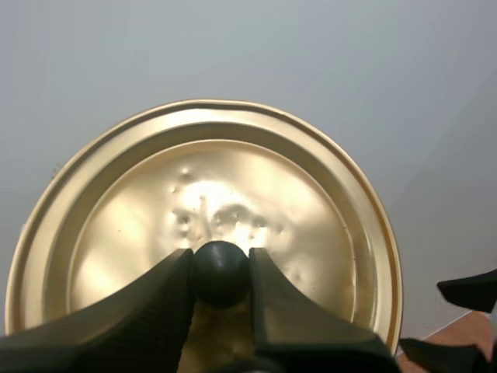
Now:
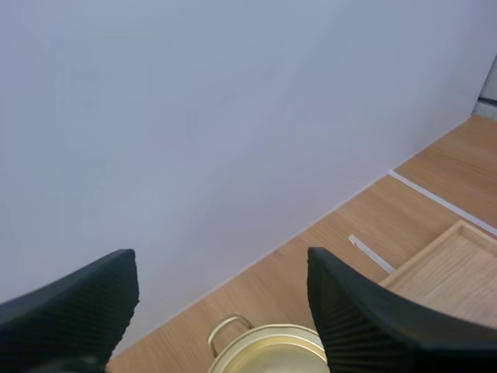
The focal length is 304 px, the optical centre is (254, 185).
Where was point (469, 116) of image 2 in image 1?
out of view
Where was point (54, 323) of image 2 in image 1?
on the gripper
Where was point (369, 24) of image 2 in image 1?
[431, 195]
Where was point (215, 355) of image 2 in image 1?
out of view
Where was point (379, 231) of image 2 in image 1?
out of view
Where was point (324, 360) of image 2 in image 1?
out of view
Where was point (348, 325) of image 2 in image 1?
on the gripper
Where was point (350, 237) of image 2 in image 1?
out of view
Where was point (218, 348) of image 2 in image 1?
out of view
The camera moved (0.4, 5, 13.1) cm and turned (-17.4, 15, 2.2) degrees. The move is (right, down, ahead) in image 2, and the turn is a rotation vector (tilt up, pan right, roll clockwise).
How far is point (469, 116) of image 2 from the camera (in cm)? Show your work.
Match in image 1: out of view, so can't triangulate
Depth by eye ≈ 64.6 cm
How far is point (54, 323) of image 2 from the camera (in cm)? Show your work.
Match in image 1: it moves with the camera, so can't triangulate
Depth by eye ≈ 7.1 cm
